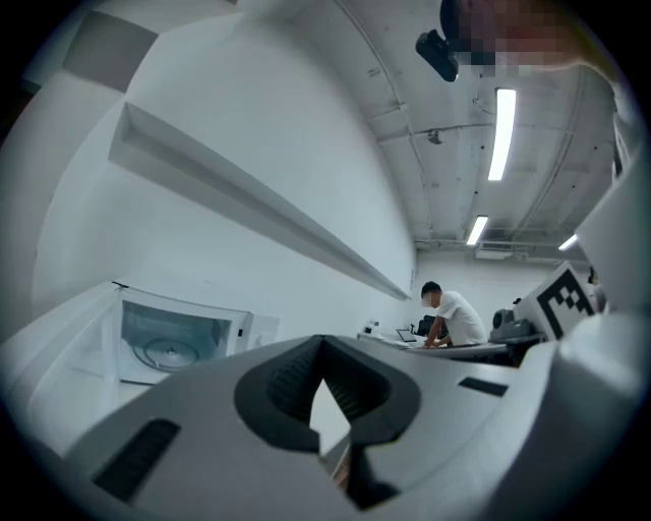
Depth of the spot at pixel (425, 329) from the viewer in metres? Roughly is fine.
The depth of the spot at pixel (425, 329) is 2.9 m.

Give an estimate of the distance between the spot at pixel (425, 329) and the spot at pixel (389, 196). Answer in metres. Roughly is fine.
The distance from the spot at pixel (425, 329) to the spot at pixel (389, 196) is 3.0 m.

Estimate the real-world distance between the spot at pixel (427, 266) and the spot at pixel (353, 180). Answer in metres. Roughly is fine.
The straight-line distance between the spot at pixel (427, 266) and the spot at pixel (353, 180) is 3.8 m.

